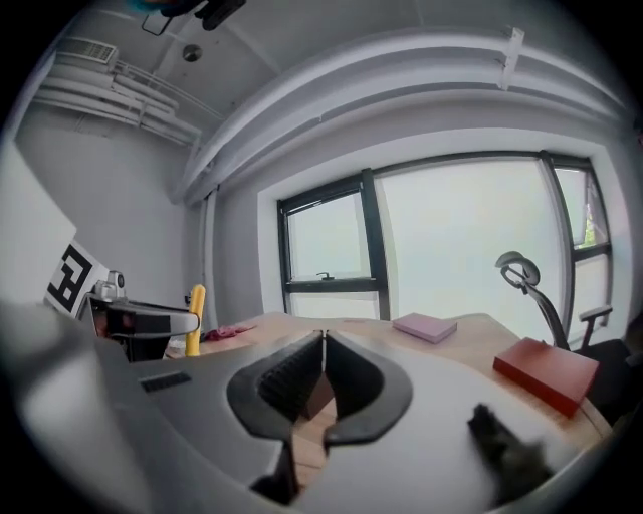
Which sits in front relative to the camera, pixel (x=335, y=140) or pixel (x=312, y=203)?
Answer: Pixel (x=335, y=140).
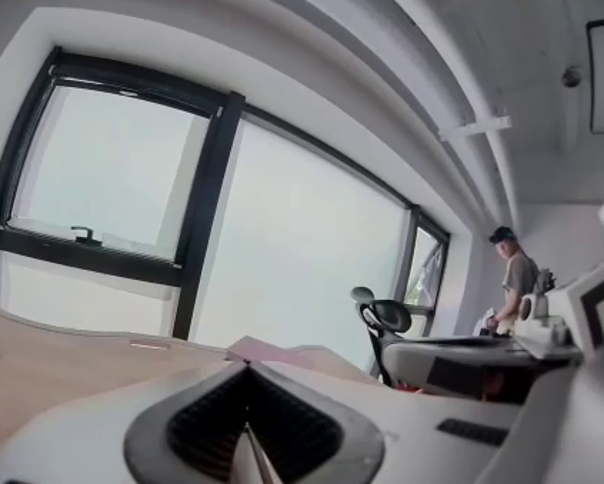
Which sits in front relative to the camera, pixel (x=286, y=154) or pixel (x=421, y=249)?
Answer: Pixel (x=286, y=154).
